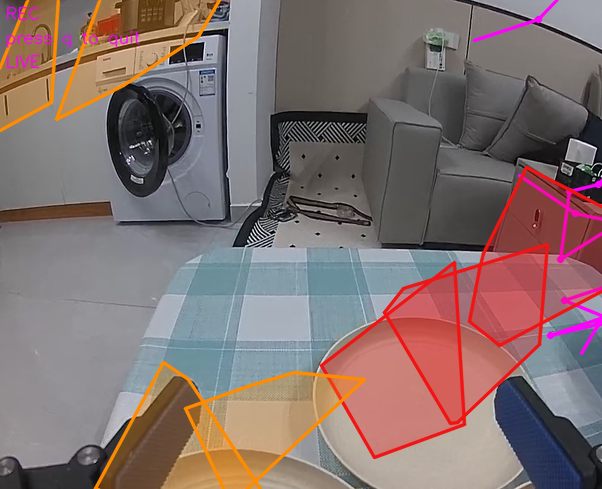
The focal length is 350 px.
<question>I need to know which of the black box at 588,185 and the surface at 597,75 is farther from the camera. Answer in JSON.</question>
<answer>{"value": "surface at 597,75"}</answer>
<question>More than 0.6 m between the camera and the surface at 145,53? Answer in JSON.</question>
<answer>{"value": true}</answer>
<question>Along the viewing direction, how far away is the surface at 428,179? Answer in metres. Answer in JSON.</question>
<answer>{"value_m": 1.2}</answer>
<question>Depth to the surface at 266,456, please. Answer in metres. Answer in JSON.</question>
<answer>{"value_m": 0.2}</answer>
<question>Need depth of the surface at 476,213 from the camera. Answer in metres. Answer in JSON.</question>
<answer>{"value_m": 1.3}</answer>
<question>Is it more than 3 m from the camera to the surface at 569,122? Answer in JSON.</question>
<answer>{"value": false}</answer>
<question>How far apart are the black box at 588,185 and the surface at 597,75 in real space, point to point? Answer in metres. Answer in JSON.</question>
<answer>{"value_m": 1.7}</answer>
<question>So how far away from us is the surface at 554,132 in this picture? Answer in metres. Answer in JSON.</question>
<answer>{"value_m": 1.2}</answer>
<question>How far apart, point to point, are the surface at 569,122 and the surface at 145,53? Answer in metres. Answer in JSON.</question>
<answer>{"value_m": 1.9}</answer>
